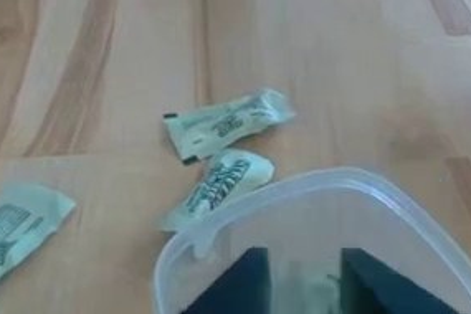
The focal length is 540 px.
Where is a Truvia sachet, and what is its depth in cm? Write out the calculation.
Pixel: (210, 128)
Opposite edges: (172, 141), (287, 102)
Apparent size = sqrt((287 - 172)**2 + (141 - 102)**2) = 121 px
Real size ~ 6.0 cm
Depth = focal length * real size / apparent size = 540 * 6.0 / 121 = 26.8 cm
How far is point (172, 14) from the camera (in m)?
0.329
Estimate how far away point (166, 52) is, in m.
0.303
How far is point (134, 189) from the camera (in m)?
0.238
